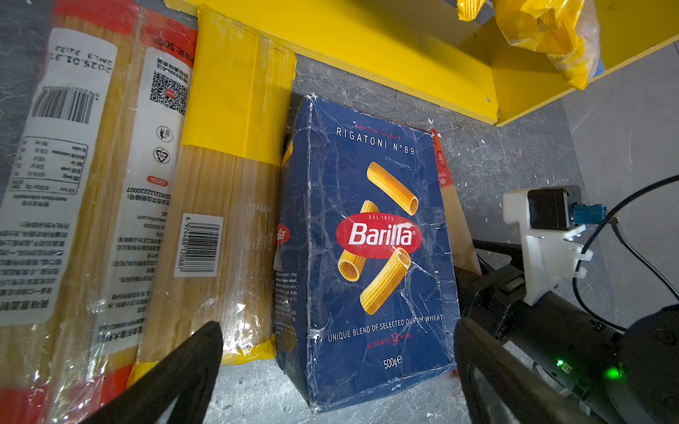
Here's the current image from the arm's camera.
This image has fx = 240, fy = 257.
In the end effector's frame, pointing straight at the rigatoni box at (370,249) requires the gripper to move down.
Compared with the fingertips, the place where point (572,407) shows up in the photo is lower.
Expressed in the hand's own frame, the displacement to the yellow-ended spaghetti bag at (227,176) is 82 mm to the left, 25 mm up and 107 mm forward.
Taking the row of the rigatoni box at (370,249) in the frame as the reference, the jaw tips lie below it.
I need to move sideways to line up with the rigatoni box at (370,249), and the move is 27 mm to the right.
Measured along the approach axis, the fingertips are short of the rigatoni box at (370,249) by 91 mm.
